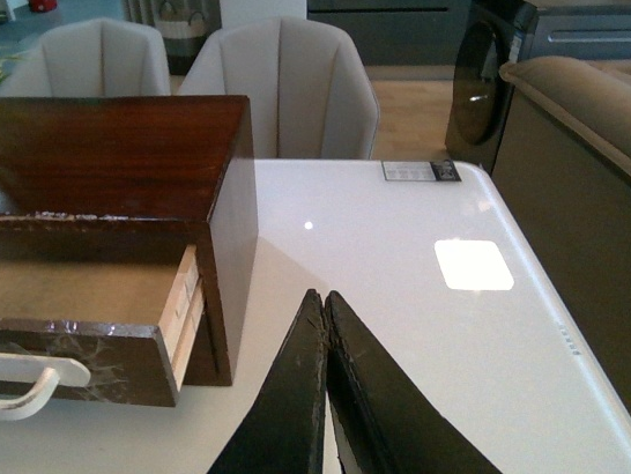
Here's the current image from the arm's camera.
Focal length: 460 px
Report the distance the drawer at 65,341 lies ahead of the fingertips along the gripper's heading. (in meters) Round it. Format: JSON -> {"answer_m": 0.13}
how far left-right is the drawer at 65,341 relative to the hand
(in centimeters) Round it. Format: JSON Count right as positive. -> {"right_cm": -15}
